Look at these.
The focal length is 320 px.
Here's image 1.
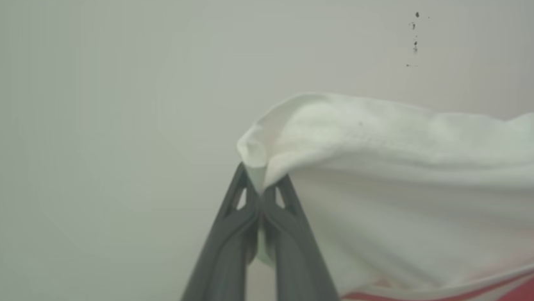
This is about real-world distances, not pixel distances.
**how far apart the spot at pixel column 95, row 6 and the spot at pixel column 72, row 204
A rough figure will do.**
roughly 21cm

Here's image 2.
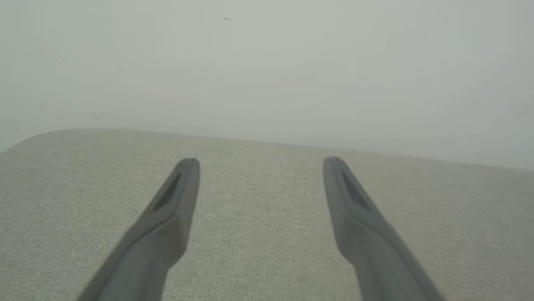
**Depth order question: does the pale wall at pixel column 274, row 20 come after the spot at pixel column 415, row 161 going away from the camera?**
Yes.

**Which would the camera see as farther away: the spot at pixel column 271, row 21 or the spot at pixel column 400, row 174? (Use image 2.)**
My answer is the spot at pixel column 271, row 21.

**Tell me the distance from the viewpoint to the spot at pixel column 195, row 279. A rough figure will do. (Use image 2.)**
The depth is 27cm.

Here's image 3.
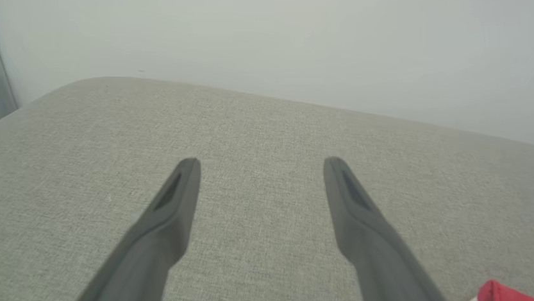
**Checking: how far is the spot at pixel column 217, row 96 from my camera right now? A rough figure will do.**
46cm.

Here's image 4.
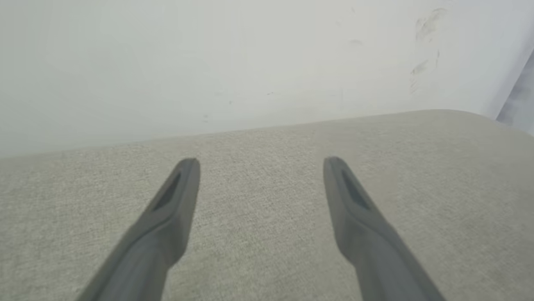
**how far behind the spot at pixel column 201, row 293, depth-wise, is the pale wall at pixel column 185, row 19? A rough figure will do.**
Roughly 24cm.

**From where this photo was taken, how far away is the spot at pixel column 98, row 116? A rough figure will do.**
Approximately 41cm.

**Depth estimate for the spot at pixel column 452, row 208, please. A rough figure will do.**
Depth: 26cm.

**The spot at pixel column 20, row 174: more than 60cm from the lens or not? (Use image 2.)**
No.

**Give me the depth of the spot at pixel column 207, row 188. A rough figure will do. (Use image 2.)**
That's 38cm.

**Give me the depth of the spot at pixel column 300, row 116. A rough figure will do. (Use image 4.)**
The spot at pixel column 300, row 116 sits about 57cm away.

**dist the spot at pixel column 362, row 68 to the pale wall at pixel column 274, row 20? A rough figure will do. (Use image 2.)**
Roughly 19cm.

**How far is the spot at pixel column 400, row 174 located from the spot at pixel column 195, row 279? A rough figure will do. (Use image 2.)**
That's roughly 32cm.

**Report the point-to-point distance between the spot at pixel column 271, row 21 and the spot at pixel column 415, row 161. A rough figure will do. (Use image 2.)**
Just about 35cm.

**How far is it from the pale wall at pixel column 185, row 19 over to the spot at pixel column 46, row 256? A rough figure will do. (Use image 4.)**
33cm

